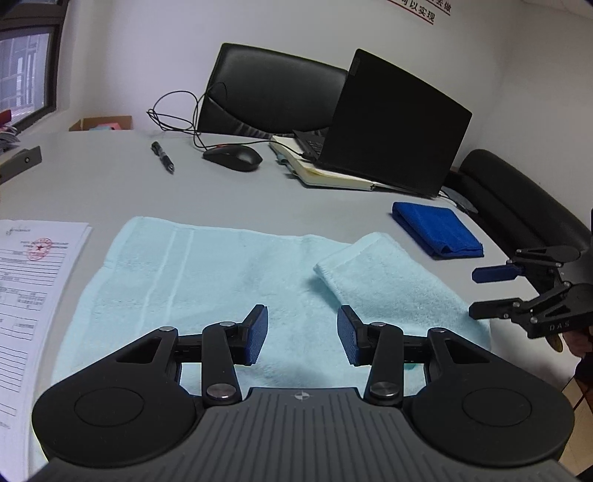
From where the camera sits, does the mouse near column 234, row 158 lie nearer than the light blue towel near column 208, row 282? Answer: No.
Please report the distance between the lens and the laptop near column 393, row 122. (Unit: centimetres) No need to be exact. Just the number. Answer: 45
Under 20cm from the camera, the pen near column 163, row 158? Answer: No.
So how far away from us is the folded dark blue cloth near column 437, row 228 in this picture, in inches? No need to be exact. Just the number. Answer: 17
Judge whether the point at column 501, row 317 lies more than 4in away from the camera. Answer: Yes.
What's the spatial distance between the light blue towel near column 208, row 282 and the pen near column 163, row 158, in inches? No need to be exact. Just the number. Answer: 11
